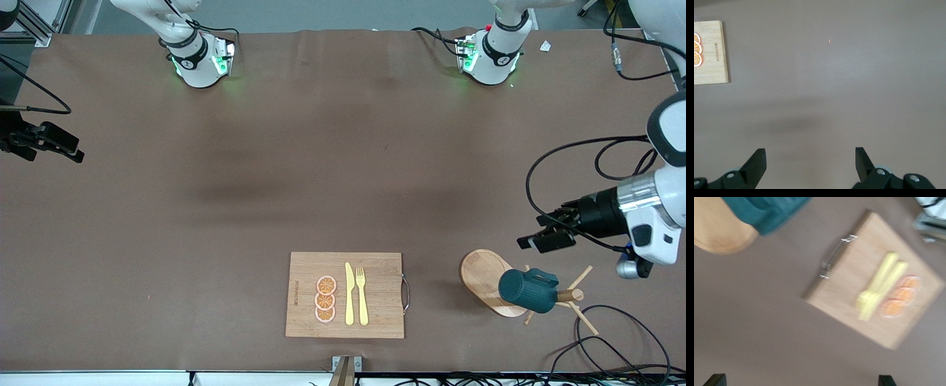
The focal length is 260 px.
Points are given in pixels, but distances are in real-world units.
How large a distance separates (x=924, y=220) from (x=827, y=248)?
25.1 cm

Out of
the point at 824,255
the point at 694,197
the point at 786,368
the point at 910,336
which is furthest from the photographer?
the point at 910,336

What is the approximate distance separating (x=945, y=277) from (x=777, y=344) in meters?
0.506

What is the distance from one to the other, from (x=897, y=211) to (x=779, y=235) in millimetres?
275

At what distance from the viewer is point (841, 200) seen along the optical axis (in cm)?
51.6

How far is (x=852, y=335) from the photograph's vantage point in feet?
2.220

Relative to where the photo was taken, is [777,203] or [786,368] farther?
[786,368]

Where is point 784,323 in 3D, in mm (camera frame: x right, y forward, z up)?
(-79, 578, -72)

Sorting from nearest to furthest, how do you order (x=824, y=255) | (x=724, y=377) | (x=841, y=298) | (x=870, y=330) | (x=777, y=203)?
(x=724, y=377) → (x=777, y=203) → (x=824, y=255) → (x=841, y=298) → (x=870, y=330)

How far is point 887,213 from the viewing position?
57.0 cm

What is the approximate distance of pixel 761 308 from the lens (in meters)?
0.539

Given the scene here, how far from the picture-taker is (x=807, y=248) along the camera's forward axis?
527 mm

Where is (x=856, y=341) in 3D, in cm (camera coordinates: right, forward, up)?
(9.8, 69.1, -13.7)

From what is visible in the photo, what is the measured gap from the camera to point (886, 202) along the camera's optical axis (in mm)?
558

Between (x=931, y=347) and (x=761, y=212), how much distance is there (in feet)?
2.620

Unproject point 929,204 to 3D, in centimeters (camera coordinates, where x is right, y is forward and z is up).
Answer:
(26.2, 61.5, 21.1)

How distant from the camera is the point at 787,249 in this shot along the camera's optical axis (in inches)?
20.13

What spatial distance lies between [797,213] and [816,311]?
8.93 inches

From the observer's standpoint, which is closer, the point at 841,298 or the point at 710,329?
the point at 710,329

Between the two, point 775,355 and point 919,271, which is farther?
point 919,271

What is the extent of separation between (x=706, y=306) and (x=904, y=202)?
477 millimetres

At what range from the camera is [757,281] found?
51.4 cm

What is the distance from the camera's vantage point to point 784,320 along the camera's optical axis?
1.885 ft
